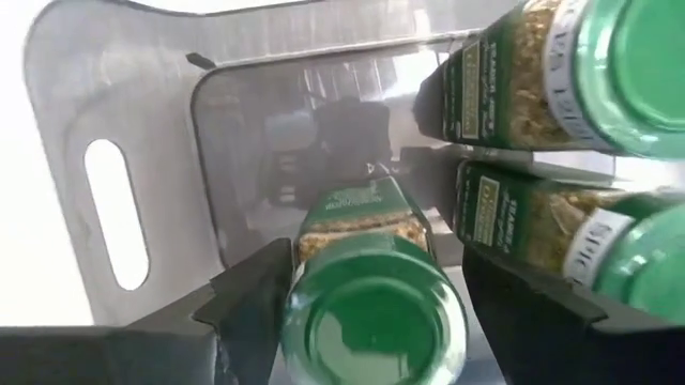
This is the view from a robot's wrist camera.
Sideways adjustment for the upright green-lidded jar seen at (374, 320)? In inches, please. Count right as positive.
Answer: -0.2
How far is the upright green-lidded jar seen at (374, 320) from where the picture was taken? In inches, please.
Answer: 2.9
